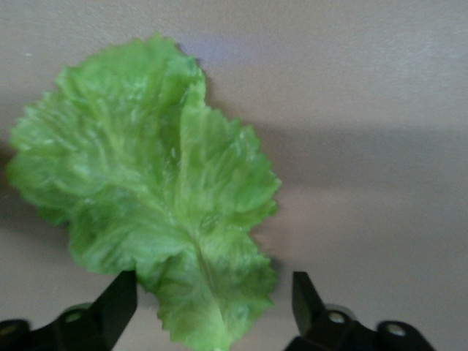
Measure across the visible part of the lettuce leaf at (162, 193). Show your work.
Real size: about 15.6 cm
Edge pixels: (62, 72), (261, 312)
Size in the image = sqrt((261 - 62)^2 + (312 - 72)^2) = 312 px
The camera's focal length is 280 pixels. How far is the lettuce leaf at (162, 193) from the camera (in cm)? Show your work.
Distance = focal length * real size / size in the image = 280 * 15.6 / 312 = 14.0 cm
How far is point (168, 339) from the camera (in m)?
0.178
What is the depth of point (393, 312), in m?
0.173
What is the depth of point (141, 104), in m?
0.122
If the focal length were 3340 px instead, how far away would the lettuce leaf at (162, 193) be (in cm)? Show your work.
Distance = focal length * real size / size in the image = 3340 * 15.6 / 312 = 167.0 cm
